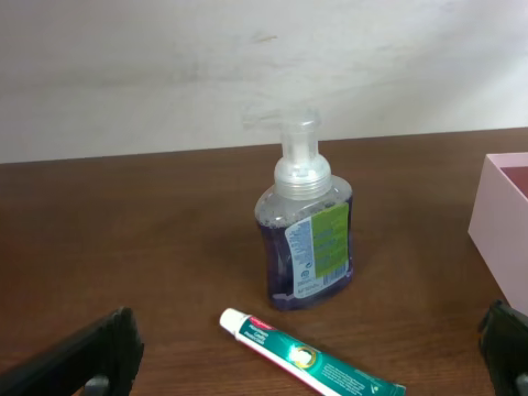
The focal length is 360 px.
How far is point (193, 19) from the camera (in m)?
0.510
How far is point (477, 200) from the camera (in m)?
0.357
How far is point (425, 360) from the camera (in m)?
0.262
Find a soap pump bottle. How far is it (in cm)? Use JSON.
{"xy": [305, 205], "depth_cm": 25.6}
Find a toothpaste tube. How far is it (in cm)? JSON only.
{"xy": [327, 374], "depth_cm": 24.0}
